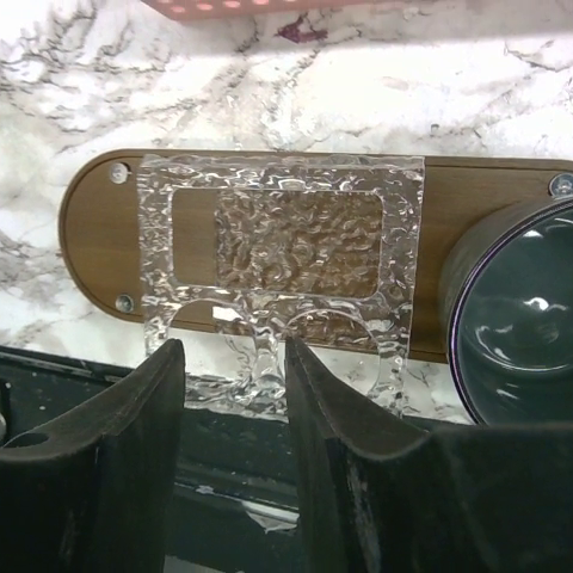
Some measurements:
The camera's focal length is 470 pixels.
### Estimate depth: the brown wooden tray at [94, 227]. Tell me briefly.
Approximately 27.6 cm.

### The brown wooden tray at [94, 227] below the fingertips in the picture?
Nope.

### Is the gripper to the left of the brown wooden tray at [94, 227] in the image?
nope

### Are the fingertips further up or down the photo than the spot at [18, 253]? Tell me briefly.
The fingertips are further down in the photo.

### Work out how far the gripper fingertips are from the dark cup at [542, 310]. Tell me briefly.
Around 15.0 cm to the dark cup at [542, 310].

